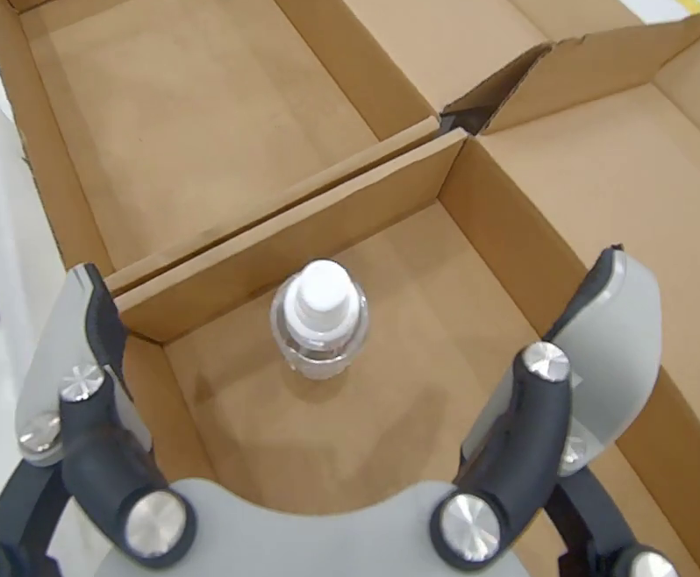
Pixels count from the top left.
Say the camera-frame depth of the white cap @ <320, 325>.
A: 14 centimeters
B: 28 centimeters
A
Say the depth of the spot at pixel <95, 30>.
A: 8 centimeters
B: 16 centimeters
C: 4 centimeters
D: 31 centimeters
D
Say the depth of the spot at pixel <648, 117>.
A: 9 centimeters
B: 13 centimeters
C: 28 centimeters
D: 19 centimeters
C
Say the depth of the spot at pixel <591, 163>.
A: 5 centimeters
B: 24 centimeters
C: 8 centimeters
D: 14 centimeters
B
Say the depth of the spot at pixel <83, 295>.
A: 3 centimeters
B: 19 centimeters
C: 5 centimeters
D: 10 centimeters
D
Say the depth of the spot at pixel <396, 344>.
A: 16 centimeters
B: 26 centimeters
B
